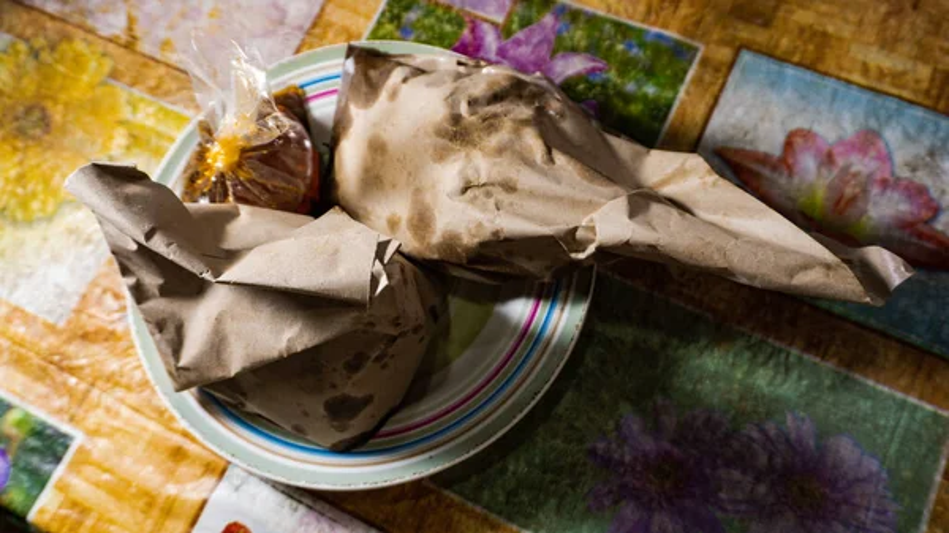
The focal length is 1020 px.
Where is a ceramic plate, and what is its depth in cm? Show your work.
Position in the image: (446, 380)
Edge pixels: (130, 307), (535, 399)
Size in pixels = √((535 − 130)² + (399 − 307)²) = 415 px
True size ≈ 21.4 cm
Distance from the camera = focal length × true size / size in pixels = 1020 × 21.4 / 415 = 52.6 cm
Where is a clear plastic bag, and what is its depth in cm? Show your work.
Position in the image: (247, 135)
Edge pixels: (206, 37), (280, 209)
Size in pixels = √((280 − 206)² + (209 − 37)²) = 187 px
True size ≈ 9.6 cm
Distance from the camera = focal length × true size / size in pixels = 1020 × 9.6 / 187 = 52.4 cm
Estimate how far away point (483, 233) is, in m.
0.479
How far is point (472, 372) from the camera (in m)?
0.529
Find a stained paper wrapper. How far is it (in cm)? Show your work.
Position in the image: (555, 185)
Edge pixels: (337, 124), (902, 280)
Size in pixels = √((902 − 337)² + (280 − 124)²) = 586 px
True size ≈ 28.1 cm
Distance from the camera = focal length × true size / size in pixels = 1020 × 28.1 / 586 = 48.9 cm
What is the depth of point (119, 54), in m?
0.645
